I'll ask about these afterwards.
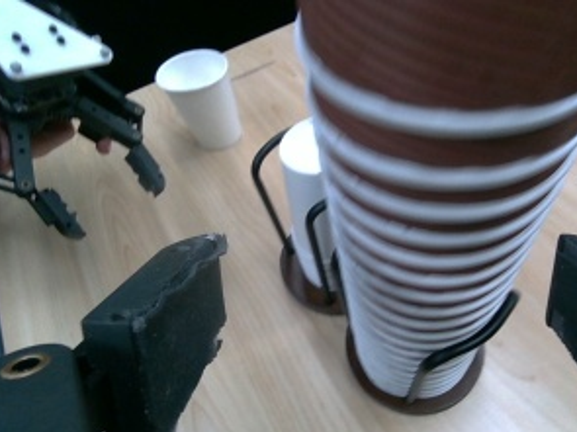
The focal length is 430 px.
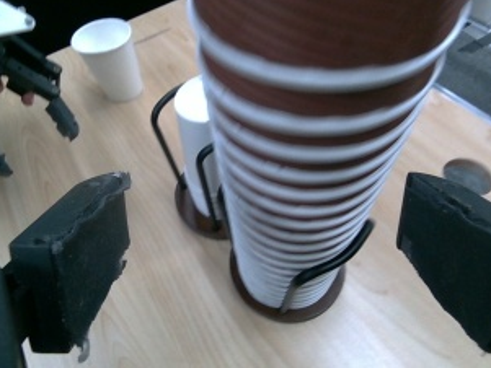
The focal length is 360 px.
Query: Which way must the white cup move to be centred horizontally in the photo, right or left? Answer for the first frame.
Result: Right
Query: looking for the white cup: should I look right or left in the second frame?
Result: Left
